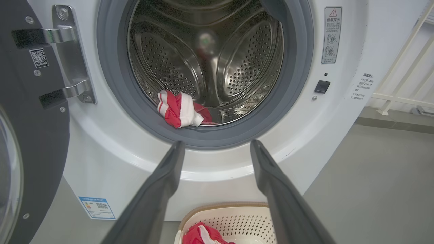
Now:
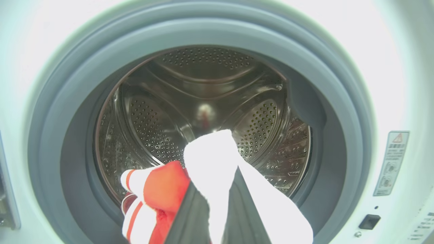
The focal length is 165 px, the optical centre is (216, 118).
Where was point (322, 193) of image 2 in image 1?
[289, 72]
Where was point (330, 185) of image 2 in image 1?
[293, 63]
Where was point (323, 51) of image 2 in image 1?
out of view
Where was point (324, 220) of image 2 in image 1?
[290, 88]
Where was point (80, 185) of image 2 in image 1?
[130, 81]
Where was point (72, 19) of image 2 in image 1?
out of view
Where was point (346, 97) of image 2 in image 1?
out of view
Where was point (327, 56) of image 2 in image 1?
out of view
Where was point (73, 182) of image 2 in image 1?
[127, 77]
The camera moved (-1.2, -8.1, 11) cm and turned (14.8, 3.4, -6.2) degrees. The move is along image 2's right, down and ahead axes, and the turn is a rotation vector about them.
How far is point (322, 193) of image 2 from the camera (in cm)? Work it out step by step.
In image 1: (289, 72)
Lens distortion: small
With the camera's turn undone = (289, 72) rotated by (-14.8, -3.4, 6.2) degrees = (278, 123)
Shift in y = 123 - 193 = -70 px
Pixels from centre = 123 - 118 = 5 px
Depth = (focal length * move down - pixels from centre * move ahead) / shift = (165 * (-8.1) - 5 * 11) / (-70) = (-1336.5 - 55) / (-70) = -1391.5 / (-70) = 19.9 cm
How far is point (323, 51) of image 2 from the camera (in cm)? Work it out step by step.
In image 1: out of view, so can't triangulate
Depth by eye ≈ 11.1 cm
